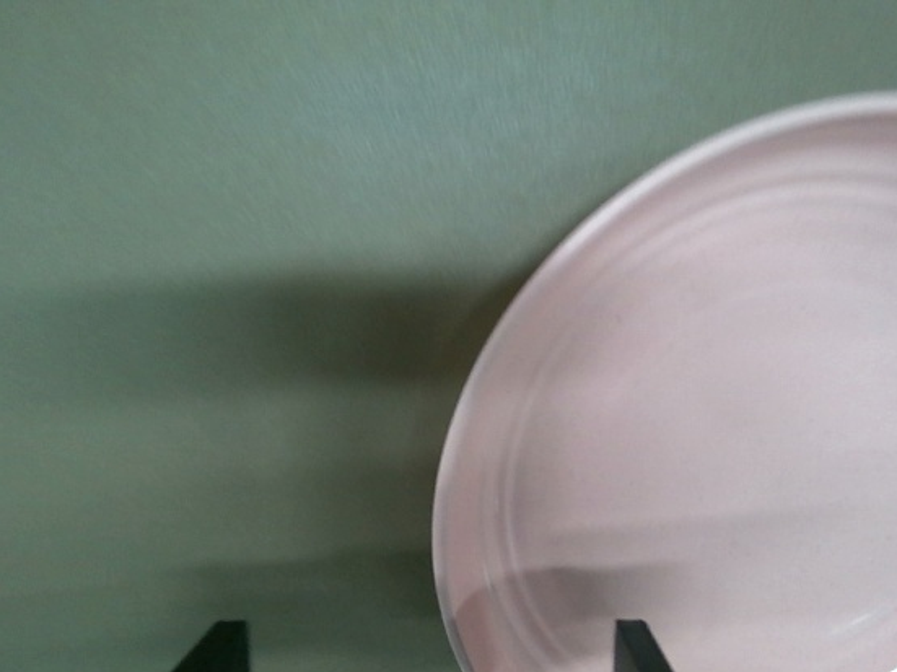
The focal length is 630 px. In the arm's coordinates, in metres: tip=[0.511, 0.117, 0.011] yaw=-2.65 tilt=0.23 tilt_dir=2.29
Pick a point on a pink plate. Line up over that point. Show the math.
Pink plate: at (718, 435)
Going straight down, the gripper lands at: (432, 601)
Gap right in the picture ~ 0.077 m
Gap up in the picture ~ 0.047 m
Picture right, in the arm's axes = (cos(yaw), sin(yaw)) = (cos(-2.65), sin(-2.65)) = (-0.882, -0.472)
Picture up, in the arm's axes = (-sin(yaw), cos(yaw)) = (0.472, -0.882)
Move = gap right * picture right + gap up * picture up = 0.077 * (-0.882, -0.472) + 0.047 * (0.472, -0.882) = (-0.046, -0.078) m
New position = tip + move = (0.511, 0.117) + (-0.046, -0.078) = (0.465, 0.039) m
Length of the move = sqrt((-0.046)**2 + (-0.078)**2) = 0.091 m
Lined up to begin with (within 0.02 m)? 0.091 >= 0.02, so no
